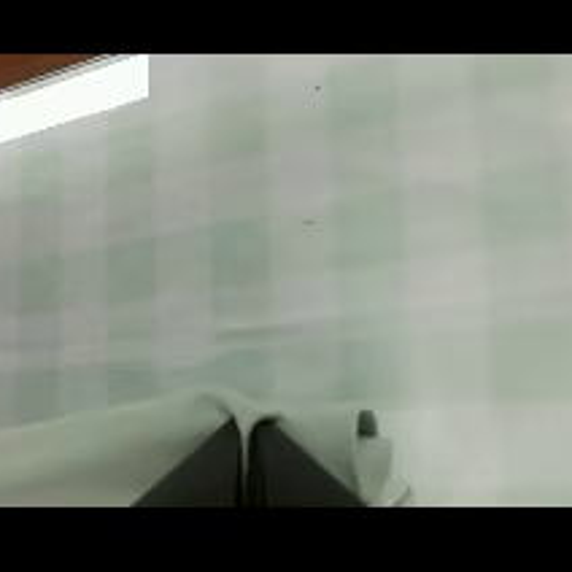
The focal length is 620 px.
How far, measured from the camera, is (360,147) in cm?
35.7

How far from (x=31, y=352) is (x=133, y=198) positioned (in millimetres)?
130

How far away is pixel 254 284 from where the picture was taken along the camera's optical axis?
36.5 cm

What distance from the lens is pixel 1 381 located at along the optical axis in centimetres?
42.5

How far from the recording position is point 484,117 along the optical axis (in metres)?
0.34

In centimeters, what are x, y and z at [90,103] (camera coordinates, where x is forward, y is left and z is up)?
(43.9, 13.9, 13.0)

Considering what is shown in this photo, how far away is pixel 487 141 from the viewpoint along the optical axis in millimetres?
332

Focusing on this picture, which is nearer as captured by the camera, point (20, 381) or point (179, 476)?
point (179, 476)

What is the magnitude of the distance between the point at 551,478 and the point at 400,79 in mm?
221

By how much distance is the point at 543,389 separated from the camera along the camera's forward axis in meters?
0.30

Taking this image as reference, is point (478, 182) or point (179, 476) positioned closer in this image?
point (179, 476)

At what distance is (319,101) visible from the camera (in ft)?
1.22

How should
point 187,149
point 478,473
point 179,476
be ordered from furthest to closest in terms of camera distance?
1. point 187,149
2. point 478,473
3. point 179,476

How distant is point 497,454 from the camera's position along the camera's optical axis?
0.30 m

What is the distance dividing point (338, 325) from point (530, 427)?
10.6 centimetres

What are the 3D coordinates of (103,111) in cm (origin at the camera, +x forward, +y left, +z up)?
(43.3, 12.8, 12.2)

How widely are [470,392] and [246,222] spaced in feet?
0.52

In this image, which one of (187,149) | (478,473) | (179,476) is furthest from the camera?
(187,149)

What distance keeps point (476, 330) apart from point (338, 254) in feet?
0.27

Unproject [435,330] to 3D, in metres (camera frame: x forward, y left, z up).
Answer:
(0.322, -0.076, -0.023)

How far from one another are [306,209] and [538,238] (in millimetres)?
123

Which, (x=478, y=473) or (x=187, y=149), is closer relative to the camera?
(x=478, y=473)

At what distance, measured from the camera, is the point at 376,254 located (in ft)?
1.12
